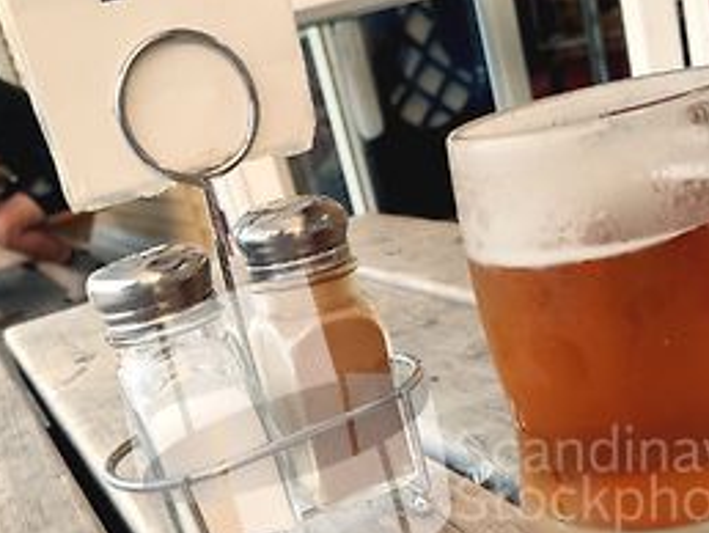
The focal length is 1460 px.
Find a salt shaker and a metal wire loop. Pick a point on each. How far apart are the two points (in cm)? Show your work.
Salt shaker: pixel (193, 399), depth ≈ 44.1 cm
Metal wire loop: pixel (243, 75), depth ≈ 47.0 cm
Gap across the image ≈ 10.6 cm
Depth gap = 47.0 - 44.1 = 2.9 cm
Straight-line distance = √(gap across the image² + depth gap²) = √(10.6² + 2.9²) = 11.0 cm
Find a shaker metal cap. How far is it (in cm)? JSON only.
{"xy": [149, 287], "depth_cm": 42.1}
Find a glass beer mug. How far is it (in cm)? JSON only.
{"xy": [647, 311], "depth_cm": 36.3}
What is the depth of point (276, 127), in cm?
48.1
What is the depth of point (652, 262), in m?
0.359
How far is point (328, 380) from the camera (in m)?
0.447
